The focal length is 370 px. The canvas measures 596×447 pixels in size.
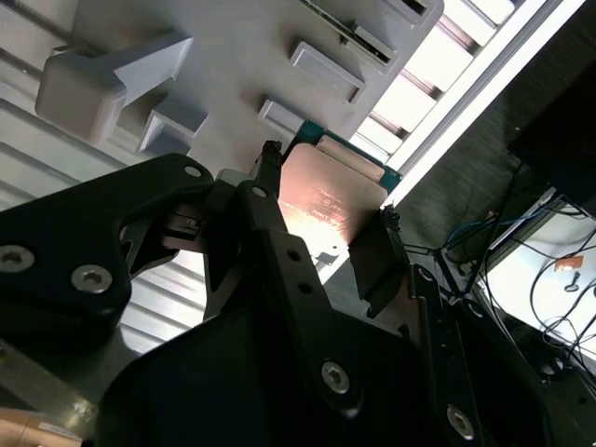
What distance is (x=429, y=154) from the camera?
318mm

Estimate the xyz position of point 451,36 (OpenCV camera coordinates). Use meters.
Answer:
(0.114, -0.136, 0.269)

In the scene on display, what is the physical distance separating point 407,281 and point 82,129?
0.147 meters

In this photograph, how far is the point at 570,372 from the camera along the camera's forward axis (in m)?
1.645

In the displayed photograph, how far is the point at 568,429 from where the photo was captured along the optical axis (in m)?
0.079

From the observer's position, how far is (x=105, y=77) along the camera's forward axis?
154 mm

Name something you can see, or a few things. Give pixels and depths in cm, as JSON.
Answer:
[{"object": "cpu", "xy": [326, 206], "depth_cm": 15.5}]

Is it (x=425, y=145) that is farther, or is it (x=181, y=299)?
(x=181, y=299)

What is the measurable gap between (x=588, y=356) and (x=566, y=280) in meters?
0.516

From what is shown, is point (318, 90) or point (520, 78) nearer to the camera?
point (318, 90)

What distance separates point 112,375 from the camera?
0.061 meters

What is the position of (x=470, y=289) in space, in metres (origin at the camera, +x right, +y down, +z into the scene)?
(0.507, 0.196, 1.070)

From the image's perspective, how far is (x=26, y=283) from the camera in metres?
0.057

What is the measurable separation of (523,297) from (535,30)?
136.3 cm

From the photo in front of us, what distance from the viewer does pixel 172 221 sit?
0.335ft

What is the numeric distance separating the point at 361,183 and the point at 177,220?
71 millimetres

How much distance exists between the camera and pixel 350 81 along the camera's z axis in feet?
0.883
